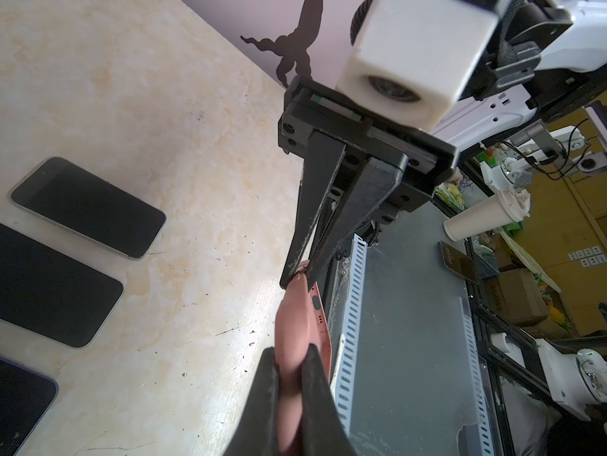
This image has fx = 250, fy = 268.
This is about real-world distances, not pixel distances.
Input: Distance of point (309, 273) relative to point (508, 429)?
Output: ~752 mm
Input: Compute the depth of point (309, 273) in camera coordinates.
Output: ~135 mm
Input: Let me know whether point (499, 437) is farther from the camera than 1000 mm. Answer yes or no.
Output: no
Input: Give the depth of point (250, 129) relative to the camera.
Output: ~515 mm
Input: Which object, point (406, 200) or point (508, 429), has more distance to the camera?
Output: point (508, 429)
